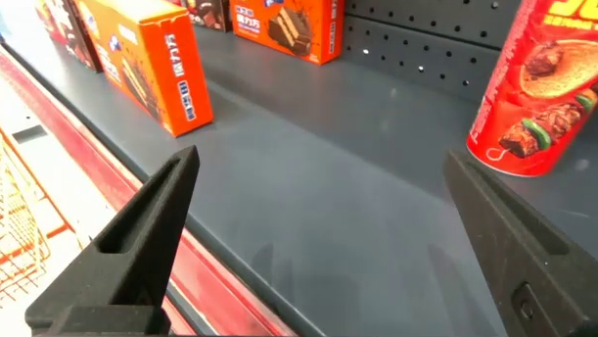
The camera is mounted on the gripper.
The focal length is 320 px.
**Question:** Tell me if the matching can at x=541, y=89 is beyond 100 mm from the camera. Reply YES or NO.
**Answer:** YES

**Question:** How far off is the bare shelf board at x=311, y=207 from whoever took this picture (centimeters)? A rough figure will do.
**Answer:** 21 cm from the camera.

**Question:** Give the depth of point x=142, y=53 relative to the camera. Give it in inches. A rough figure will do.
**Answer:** It's about 9 in away.

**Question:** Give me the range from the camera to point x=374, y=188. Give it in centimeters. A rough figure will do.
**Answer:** 23 cm.

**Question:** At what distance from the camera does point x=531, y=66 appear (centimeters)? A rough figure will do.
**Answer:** Somewhere near 20 cm.

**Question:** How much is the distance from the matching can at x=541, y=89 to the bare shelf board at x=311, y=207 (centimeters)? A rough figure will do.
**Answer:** 16 cm

